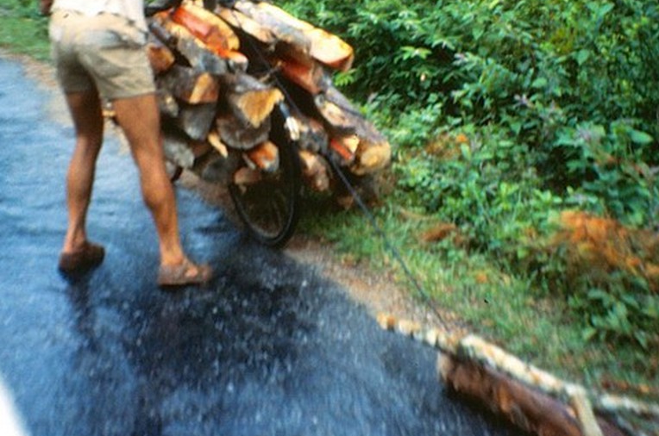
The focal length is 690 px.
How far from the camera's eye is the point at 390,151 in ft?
15.3

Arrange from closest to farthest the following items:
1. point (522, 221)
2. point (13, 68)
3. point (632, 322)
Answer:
point (632, 322)
point (522, 221)
point (13, 68)

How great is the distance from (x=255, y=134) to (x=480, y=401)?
196 cm

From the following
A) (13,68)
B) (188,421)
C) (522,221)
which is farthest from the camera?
(13,68)

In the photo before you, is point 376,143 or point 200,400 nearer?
point 200,400

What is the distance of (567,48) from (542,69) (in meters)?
0.49

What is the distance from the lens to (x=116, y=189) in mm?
5115

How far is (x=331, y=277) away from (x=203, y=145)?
1131mm

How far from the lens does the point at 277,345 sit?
3538 millimetres

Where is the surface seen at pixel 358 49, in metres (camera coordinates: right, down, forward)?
(0.28, -1.62, 6.59)

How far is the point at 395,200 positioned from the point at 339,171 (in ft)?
2.42

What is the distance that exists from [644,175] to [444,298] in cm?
143

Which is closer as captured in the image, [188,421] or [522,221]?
[188,421]

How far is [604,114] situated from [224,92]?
2.73 metres

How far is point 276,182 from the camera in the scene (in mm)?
4499

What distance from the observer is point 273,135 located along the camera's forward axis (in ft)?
13.8

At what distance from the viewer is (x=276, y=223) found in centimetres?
453

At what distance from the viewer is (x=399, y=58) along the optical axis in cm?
624

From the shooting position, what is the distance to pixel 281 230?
4327mm

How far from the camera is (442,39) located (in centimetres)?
598

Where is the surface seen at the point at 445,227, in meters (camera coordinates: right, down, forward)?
(0.75, 0.06, 4.52)

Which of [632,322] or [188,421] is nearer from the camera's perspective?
[188,421]

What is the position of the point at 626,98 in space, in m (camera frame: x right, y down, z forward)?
(2.08, -0.84, 4.87)
